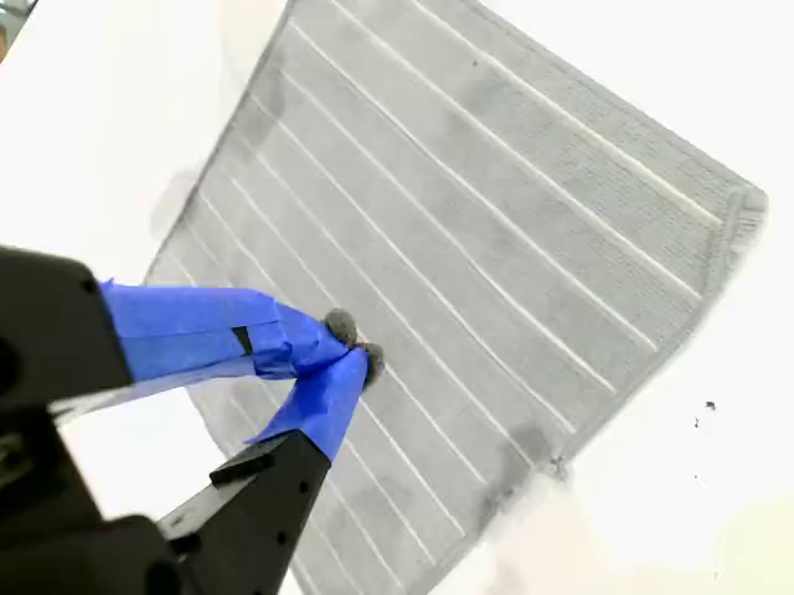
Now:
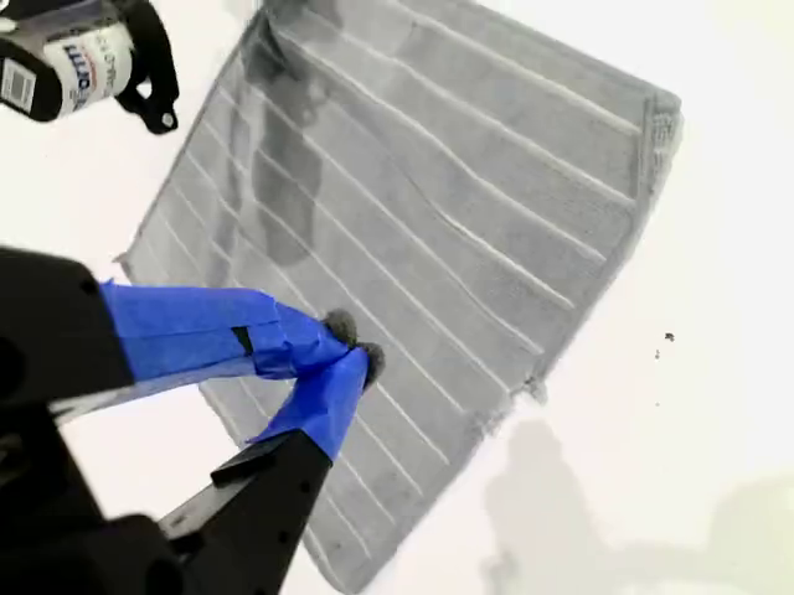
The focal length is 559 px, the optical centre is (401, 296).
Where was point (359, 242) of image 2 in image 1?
[386, 290]
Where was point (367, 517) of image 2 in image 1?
[373, 578]
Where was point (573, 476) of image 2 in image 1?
[597, 568]
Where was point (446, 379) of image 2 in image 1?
[468, 447]
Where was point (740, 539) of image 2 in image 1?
out of view
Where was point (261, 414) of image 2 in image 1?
hidden
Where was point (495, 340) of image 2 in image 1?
[524, 413]
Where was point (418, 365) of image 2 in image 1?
[440, 427]
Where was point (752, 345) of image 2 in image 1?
out of view
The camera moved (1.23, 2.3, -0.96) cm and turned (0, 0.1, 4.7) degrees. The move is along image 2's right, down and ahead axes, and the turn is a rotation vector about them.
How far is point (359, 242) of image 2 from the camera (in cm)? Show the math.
Match in image 1: (386, 290)
Lens distortion: small
Corrected for the turn = (386, 290) rotated by (0, -0.1, -4.7) degrees = (385, 291)
Disparity in y = 291 - 242 = 49 px
Pixels from centre = 291 - 296 = -5 px
Depth = (focal length * move down - pixels from centre * move ahead) / disparity = (559 * 2.3 - (-5) * (-0.96)) / 49 = (1285.7 - 4.8) / 49 = 1280.9 / 49 = 26.1 cm
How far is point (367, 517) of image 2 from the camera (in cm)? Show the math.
Match in image 1: (373, 578)
Lens distortion: small
Corrected for the turn = (373, 578) rotated by (0, -0.1, -4.7) degrees = (395, 579)
Disparity in y = 579 - 517 = 62 px
Pixels from centre = 579 - 296 = 283 px
Depth = (focal length * move down - pixels from centre * move ahead) / disparity = (559 * 2.3 - 283 * (-0.96)) / 62 = (1285.7 - (-271.68)) / 62 = 1557.38 / 62 = 25.1 cm
